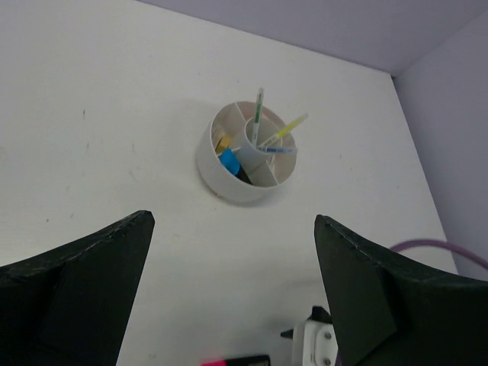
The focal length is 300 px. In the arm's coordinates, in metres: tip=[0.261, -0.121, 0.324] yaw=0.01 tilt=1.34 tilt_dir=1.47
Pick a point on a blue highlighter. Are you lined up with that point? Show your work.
Blue highlighter: at (227, 158)
Going straight down, the gripper lands at: (134, 283)
Offset right in the image ≈ 0.082 m
Offset up in the image ≈ 0.162 m
Image right, in the arm's axes = (cos(yaw), sin(yaw)) = (cos(0.01), sin(0.01)) = (1.000, 0.010)
Image up, in the arm's axes = (-sin(yaw), cos(yaw)) = (-0.010, 1.000)
Move = offset right × image right + offset up × image up = 0.082 × (1.000, 0.010) + 0.162 × (-0.010, 1.000) = (0.080, 0.163) m
New position = tip + move = (0.261, -0.121) + (0.080, 0.163) = (0.341, 0.042) m
Length of the move = √(0.080² + 0.163²) = 0.182 m
Lined up (within 0.02 m)? 0.182 ≥ 0.02, so no
